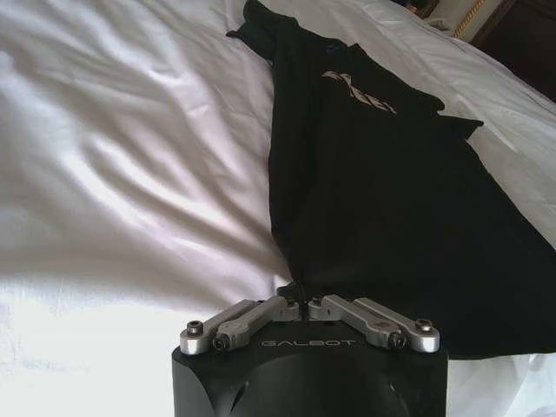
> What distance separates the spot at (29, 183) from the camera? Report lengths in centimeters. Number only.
21.9
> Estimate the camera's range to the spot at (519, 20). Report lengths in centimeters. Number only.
194.9
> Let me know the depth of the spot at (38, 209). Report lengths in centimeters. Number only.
21.2
